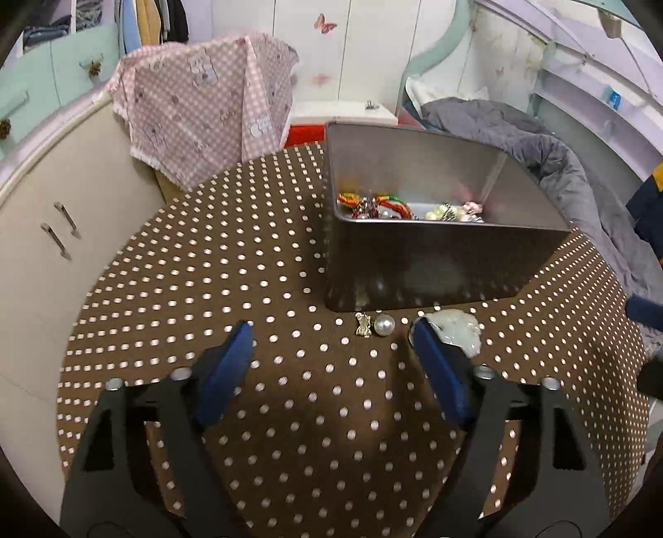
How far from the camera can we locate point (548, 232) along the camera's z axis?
96 mm

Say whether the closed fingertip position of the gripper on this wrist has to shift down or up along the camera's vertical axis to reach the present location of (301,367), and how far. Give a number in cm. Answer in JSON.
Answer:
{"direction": "down", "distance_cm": 2.0}

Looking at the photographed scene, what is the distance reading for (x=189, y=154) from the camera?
0.730 meters

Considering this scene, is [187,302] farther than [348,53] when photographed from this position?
No

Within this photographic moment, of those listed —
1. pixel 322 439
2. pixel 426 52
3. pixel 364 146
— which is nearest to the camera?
pixel 322 439

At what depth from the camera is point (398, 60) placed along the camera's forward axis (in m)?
1.152

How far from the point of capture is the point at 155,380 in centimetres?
10.1

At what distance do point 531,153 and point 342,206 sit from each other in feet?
3.588

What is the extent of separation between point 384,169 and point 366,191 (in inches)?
0.90

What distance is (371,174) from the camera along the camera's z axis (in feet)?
0.580

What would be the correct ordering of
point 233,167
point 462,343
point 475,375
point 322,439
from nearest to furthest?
1. point 475,375
2. point 322,439
3. point 462,343
4. point 233,167

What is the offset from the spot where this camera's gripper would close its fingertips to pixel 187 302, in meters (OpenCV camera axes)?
(-0.088, -0.007, 0.005)

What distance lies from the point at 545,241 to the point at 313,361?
0.140 metres

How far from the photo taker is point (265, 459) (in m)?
0.085

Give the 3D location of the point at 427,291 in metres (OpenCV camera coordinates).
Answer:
(0.050, 0.019, 0.129)

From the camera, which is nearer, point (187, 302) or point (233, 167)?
point (187, 302)

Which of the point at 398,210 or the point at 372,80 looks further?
the point at 372,80

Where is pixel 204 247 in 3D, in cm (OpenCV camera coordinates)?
(-8.8, -0.6, 16.1)

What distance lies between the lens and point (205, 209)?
18.5 centimetres

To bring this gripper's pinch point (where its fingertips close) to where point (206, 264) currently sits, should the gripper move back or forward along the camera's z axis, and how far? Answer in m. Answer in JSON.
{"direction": "forward", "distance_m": 0.023}

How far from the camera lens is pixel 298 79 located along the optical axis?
1201mm

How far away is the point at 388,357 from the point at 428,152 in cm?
13.8

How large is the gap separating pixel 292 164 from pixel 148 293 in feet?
0.554

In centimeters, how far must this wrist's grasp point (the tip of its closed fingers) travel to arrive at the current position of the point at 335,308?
0.9

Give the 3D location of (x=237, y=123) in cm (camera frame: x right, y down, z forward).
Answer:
(-29.6, -41.5, 68.1)

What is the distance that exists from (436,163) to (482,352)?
13.4 centimetres

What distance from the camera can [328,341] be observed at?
127mm
